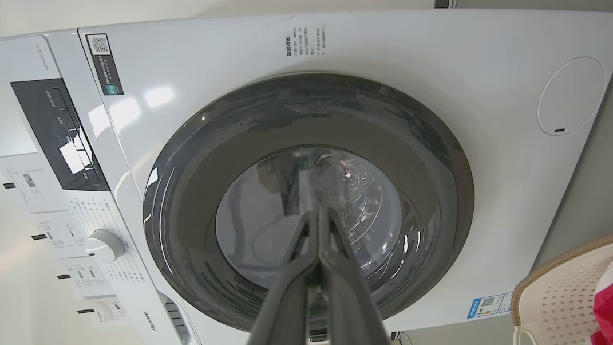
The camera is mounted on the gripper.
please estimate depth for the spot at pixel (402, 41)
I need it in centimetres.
29.4 cm

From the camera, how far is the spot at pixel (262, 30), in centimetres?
28.1 cm

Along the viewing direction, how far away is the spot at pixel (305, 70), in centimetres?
30.1 cm

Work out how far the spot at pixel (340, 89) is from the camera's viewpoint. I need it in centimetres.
28.3 cm

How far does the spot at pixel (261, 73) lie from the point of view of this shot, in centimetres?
30.2 cm

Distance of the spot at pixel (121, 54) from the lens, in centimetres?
28.6 cm

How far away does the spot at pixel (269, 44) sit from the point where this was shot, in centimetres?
28.8 cm

